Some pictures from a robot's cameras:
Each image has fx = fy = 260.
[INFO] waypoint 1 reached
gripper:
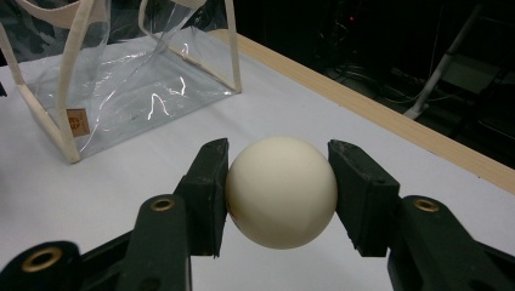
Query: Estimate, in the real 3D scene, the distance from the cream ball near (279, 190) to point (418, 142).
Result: Somewhere around 394 mm.
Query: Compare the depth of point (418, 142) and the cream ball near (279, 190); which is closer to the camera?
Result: The cream ball near (279, 190) is closer.
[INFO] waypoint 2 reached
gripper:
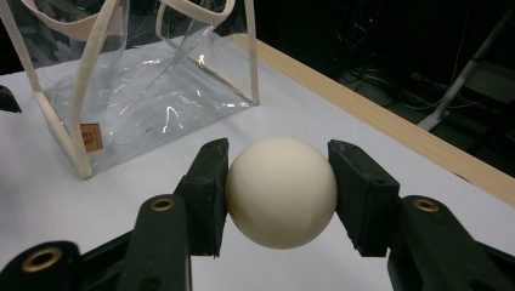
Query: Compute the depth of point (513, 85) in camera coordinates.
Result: That's 1151 mm.
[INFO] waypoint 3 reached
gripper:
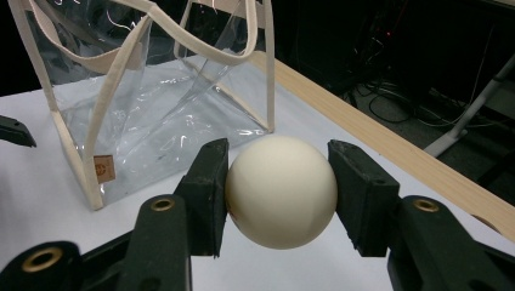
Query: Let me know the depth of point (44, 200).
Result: Roughly 282 mm from the viewpoint.
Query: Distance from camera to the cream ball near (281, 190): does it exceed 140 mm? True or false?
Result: False.
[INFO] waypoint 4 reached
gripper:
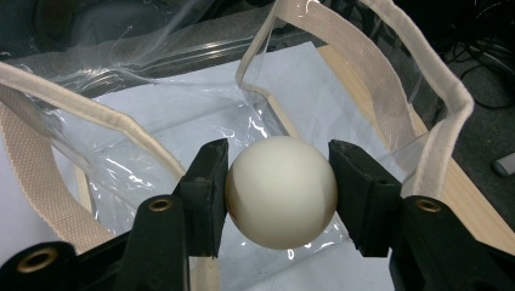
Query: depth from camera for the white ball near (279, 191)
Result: Looks like 83 mm.
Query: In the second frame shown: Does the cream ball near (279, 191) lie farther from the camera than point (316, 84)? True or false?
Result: False.
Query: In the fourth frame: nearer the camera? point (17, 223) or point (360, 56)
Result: Point (360, 56) is in front.
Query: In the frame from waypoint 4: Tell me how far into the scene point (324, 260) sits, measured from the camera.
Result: 270 mm.
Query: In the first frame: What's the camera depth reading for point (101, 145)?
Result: 314 mm, roughly.
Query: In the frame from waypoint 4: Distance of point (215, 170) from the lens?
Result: Point (215, 170) sits about 80 mm away.
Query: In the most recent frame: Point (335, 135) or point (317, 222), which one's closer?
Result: Point (317, 222) is nearer.
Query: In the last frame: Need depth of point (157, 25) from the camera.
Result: About 197 mm from the camera.
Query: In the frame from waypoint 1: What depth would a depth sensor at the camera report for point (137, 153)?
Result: It's 308 mm away.
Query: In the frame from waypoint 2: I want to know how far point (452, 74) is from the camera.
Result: That's 1494 mm.
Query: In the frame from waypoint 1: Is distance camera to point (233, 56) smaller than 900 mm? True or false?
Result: True.
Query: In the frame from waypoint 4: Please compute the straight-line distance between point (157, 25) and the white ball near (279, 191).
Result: Just about 175 mm.
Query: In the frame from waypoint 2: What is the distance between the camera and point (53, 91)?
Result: It's 384 mm away.
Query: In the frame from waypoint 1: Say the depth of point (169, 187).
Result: About 277 mm from the camera.
